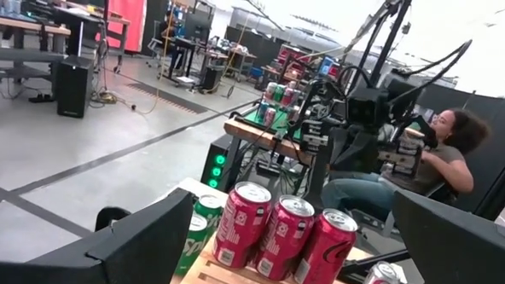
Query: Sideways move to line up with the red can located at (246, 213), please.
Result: Roughly 44 millimetres to the left.
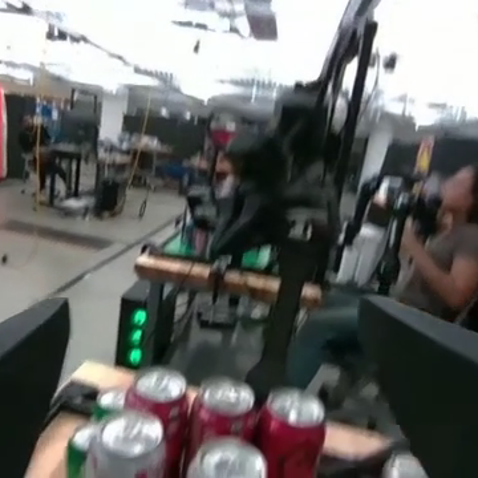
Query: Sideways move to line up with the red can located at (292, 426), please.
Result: Roughly 94 millimetres to the right.
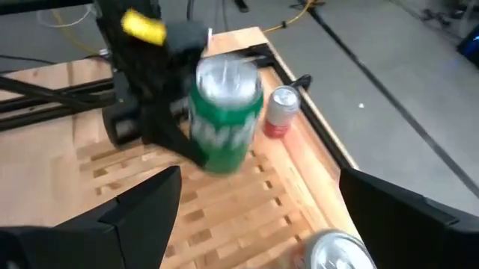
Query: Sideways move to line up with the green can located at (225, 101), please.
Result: Roughly 25 millimetres to the left.
